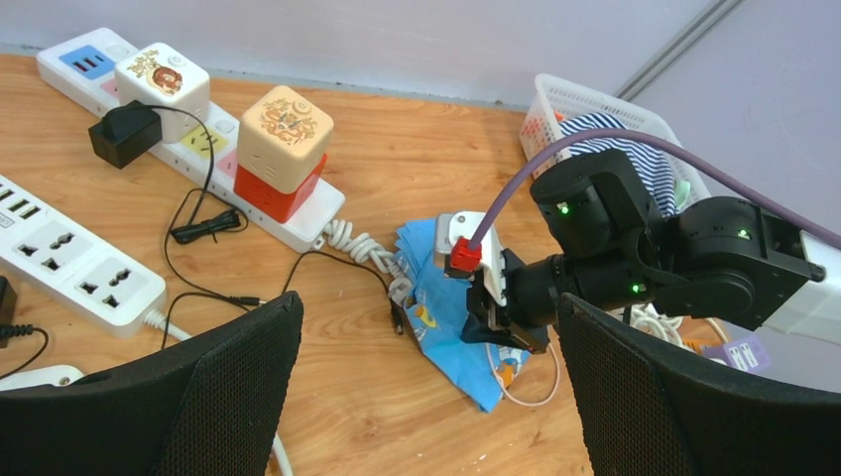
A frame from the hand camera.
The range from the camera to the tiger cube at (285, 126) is 32.9 centimeters.
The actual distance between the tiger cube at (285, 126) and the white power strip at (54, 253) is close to 19.7 centimeters.
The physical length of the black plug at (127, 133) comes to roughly 5.8 centimeters.
